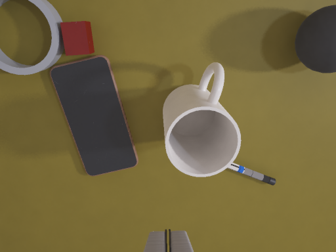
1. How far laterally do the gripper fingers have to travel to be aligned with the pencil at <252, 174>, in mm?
123 millimetres right
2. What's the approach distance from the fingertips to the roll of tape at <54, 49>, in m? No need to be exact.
0.24 metres
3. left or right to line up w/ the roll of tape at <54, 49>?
left
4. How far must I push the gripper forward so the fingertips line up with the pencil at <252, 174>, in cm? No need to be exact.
26 centimetres
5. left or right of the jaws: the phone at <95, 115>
left
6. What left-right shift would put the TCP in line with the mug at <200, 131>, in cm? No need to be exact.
5 centimetres right
